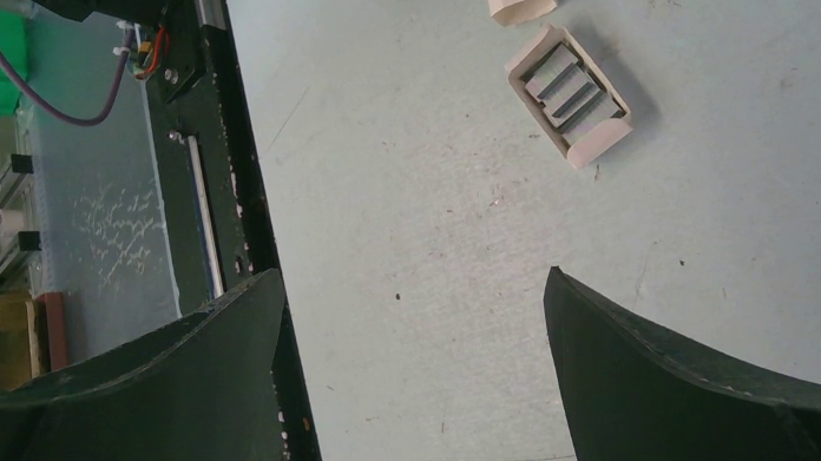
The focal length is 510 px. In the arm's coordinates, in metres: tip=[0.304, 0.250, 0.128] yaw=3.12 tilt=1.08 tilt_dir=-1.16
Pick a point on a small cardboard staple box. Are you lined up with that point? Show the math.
Small cardboard staple box: at (595, 136)
Spot straight below the gripper: (567, 268)
Error right in the image ≈ 0.020 m
Error up in the image ≈ 0.057 m
Image right, in the arm's axes = (cos(yaw), sin(yaw)) = (cos(3.12), sin(3.12)) = (-1.000, 0.022)
Image up, in the arm's axes = (-sin(yaw), cos(yaw)) = (-0.022, -1.000)
Move = error right * image right + error up * image up = 0.020 * (-1.000, 0.022) + 0.057 * (-0.022, -1.000) = (-0.021, -0.057) m
Target = tip + move = (0.304, 0.250) + (-0.021, -0.057) = (0.283, 0.193) m
Length of the move = sqrt((-0.021)^2 + (-0.057)^2) = 0.061 m
Lined up (within 0.02 m)? 0.061 >= 0.02, so no
